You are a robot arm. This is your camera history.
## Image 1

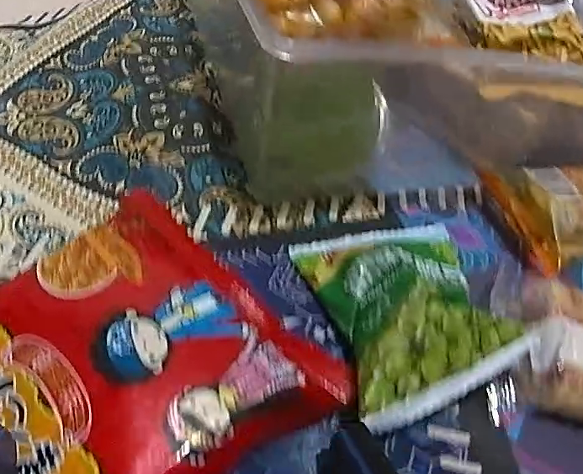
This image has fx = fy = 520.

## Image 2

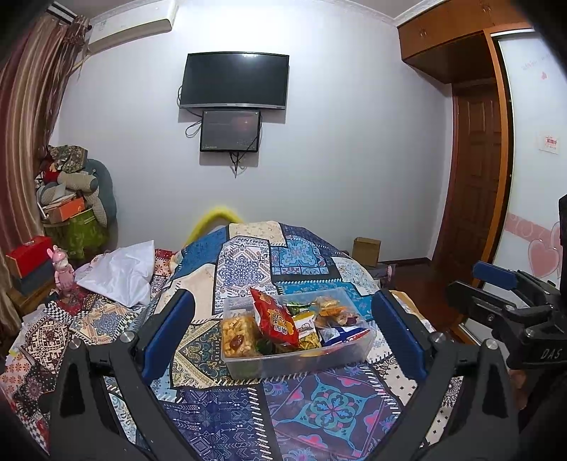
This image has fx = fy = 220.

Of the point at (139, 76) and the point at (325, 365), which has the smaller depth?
point at (325, 365)
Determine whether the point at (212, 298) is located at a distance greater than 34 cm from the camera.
Yep.
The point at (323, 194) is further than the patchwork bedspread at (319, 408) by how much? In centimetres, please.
137.8
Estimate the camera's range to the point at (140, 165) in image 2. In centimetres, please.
130.1
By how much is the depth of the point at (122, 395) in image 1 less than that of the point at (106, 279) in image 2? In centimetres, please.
58.7
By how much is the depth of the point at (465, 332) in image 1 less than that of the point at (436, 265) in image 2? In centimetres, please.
176.6
